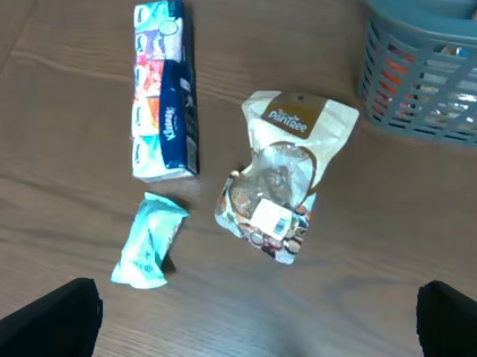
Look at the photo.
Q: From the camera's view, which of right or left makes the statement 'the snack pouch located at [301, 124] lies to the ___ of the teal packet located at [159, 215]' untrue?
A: left
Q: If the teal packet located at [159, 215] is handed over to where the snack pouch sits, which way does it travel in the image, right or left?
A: right
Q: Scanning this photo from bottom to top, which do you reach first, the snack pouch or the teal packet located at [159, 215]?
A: the teal packet
